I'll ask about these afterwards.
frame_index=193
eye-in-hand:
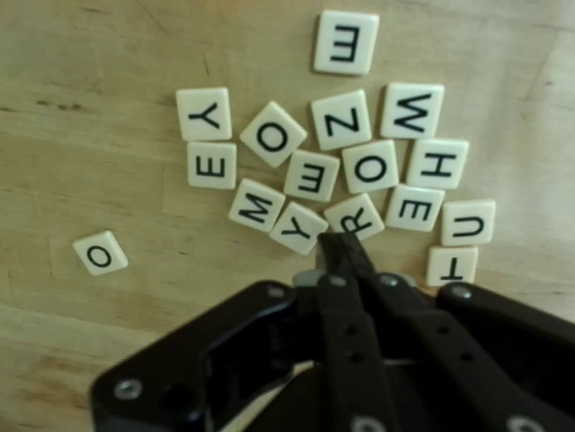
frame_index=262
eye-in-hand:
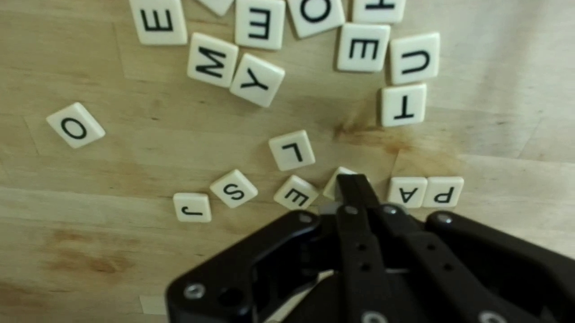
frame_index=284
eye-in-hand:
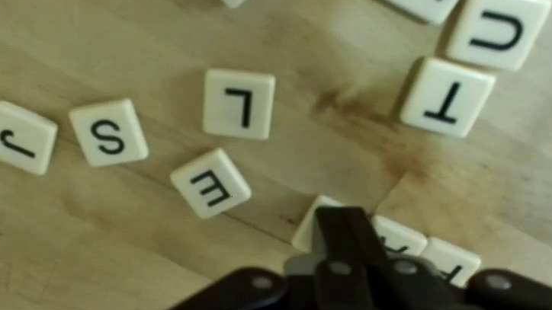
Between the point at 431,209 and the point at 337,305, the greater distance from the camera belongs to the point at 431,209.
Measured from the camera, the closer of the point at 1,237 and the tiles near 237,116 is the tiles near 237,116.
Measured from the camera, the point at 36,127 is 160 mm away.
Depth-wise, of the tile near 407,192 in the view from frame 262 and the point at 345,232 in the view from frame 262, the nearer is the point at 345,232 in the view from frame 262.
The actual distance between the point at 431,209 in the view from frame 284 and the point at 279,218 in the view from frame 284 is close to 46 mm.
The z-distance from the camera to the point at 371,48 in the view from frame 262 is 132 mm.
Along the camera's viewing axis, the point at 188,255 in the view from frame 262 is 211 mm out.
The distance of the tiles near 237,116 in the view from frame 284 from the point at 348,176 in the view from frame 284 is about 39 mm.
